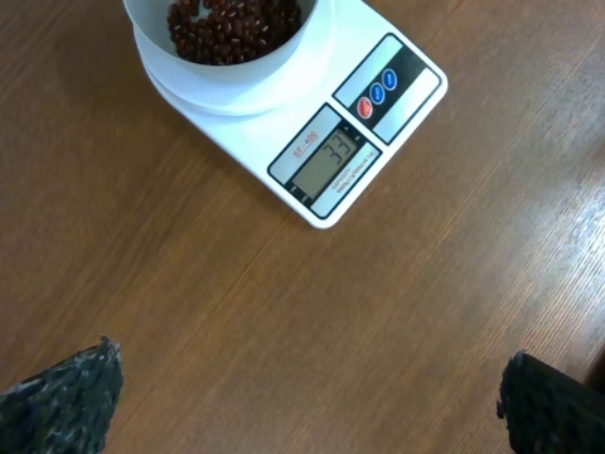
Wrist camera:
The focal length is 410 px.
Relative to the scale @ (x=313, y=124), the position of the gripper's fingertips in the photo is lower.
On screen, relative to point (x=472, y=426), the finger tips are higher.
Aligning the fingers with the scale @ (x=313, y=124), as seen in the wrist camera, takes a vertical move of 9 mm up.
